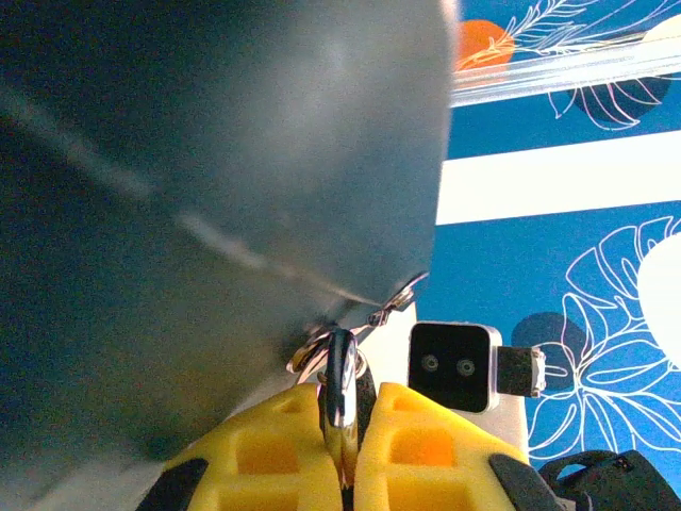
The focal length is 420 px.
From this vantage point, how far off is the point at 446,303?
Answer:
63.5 centimetres
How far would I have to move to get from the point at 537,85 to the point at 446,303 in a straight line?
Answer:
39.0 centimetres
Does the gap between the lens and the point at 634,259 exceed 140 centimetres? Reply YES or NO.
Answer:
NO
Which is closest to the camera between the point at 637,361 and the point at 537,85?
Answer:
the point at 637,361
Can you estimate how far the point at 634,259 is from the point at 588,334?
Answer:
13.2 centimetres
